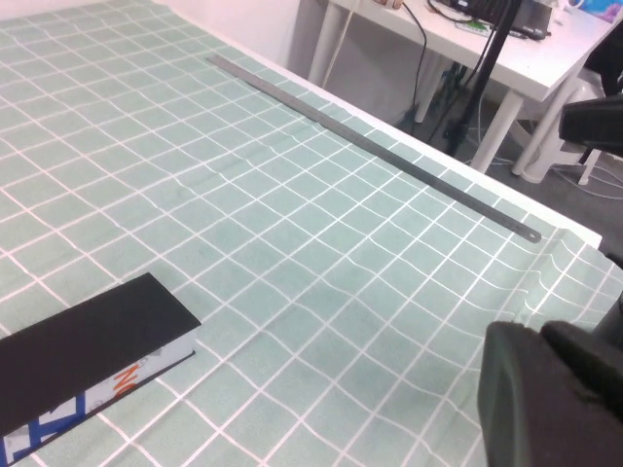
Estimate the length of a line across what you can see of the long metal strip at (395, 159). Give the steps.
Real size ~ 48.9 cm
Edges: (211, 56), (539, 241)
Size in the image = sqrt((539 - 211)**2 + (241 - 56)**2) = 377 px
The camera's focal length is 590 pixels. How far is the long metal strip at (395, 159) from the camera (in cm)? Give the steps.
Distance = focal length * real size / size in the image = 590 * 48.9 / 377 = 76.5 cm
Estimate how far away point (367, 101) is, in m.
1.636
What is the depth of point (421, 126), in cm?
199.0
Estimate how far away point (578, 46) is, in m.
1.177
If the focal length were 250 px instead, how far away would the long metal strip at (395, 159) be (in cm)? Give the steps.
Distance = focal length * real size / size in the image = 250 * 48.9 / 377 = 32.4 cm
